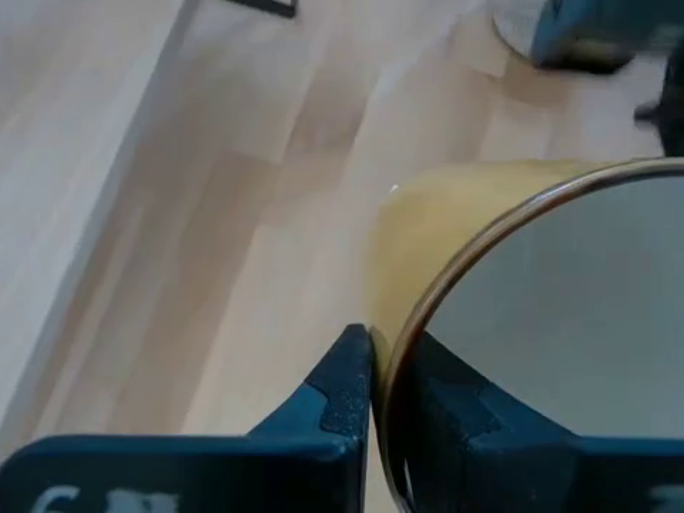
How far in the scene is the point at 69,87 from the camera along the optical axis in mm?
365

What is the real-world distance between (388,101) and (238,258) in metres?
0.171

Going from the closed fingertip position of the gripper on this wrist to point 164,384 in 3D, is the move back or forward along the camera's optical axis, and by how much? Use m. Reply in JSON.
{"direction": "forward", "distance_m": 0.216}

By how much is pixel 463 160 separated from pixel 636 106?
15.1 centimetres

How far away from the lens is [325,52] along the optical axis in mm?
376

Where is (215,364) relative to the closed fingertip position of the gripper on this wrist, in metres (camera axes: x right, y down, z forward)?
(-0.100, 0.057, 0.220)

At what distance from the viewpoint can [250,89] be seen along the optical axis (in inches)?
14.51

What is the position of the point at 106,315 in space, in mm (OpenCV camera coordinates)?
(-173, 43, 333)

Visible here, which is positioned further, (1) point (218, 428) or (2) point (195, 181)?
(2) point (195, 181)

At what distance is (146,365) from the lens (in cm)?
32.7

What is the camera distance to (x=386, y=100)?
36.9 cm

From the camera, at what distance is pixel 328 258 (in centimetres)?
34.5

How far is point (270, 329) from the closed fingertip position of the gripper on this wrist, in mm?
236

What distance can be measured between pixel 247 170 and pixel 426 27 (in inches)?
7.49

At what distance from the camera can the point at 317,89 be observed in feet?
1.214

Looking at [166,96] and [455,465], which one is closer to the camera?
[455,465]

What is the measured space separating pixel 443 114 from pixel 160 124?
22.4 cm

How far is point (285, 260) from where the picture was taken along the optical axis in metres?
0.344

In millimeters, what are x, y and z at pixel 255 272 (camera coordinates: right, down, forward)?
(-64, 12, 342)

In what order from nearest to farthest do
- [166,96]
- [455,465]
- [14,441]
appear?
1. [455,465]
2. [14,441]
3. [166,96]

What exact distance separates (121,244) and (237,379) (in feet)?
0.438

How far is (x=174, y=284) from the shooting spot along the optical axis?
13.33 inches

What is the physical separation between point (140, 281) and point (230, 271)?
0.067 m

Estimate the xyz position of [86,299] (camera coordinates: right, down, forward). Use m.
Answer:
(-0.188, 0.032, 0.334)

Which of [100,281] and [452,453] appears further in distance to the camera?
[100,281]

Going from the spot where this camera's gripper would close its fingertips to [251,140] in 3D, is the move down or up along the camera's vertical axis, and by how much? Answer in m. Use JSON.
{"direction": "up", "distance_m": 0.111}

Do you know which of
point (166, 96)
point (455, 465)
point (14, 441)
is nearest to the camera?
point (455, 465)
